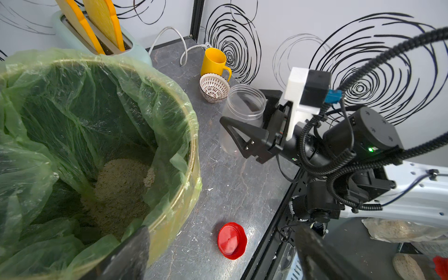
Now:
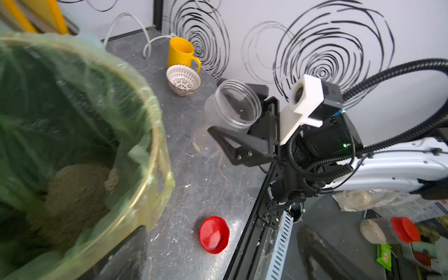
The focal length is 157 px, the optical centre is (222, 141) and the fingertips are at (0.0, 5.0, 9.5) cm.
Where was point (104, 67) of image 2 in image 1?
[156, 84]
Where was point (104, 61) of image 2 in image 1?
[156, 79]
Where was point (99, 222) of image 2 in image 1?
[147, 217]
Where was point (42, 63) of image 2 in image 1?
[110, 78]
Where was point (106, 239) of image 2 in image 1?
[150, 232]
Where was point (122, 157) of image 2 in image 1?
[159, 158]
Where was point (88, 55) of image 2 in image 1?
[144, 74]
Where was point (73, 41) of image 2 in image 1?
[134, 61]
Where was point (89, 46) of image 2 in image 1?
[145, 66]
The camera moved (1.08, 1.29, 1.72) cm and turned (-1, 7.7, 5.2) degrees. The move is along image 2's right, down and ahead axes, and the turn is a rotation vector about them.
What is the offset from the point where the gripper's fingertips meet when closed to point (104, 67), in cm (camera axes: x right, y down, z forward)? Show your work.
In image 1: (156, 84)
Lens distortion: small
Corrected for the turn = (156, 84) rotated by (1, -7.7, -5.2) degrees = (123, 84)
Shift in x = 123 - 104 = 19 px
Pixels from centre = 123 - 222 = -99 px
Depth = (focal length · move right - pixels from centre · move ahead) / shift = (157 · 1.08 - (-99) · 1.72) / 19 = (169.56 - (-170.28)) / 19 = 339.84 / 19 = 17.9 cm
Right of the camera ≈ -13.5 cm
Down from the camera ≈ -8.0 cm
Offset = (right, down, depth) - fingertips = (-13.5, -8.0, 17.9) - (0.0, 5.0, 9.5) = (-13.5, -13.0, 8.4) cm
Between the fingers? no
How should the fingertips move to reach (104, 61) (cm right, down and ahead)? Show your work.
In image 1: (156, 79)
Lens distortion: small
Corrected for the turn = (156, 79) rotated by (1, -7.7, -5.2) degrees = (123, 79)
Shift in x = 123 - 104 = 19 px
Pixels from centre = 123 - 222 = -99 px
Depth = (focal length · move right - pixels from centre · move ahead) / shift = (157 · 1.08 - (-99) · 1.72) / 19 = (169.56 - (-170.28)) / 19 = 339.84 / 19 = 17.9 cm
Right of the camera ≈ -13.5 cm
Down from the camera ≈ -8.6 cm
Offset = (right, down, depth) - fingertips = (-13.5, -8.6, 17.9) - (0.0, 5.0, 9.5) = (-13.5, -13.6, 8.4) cm
Between the fingers? no
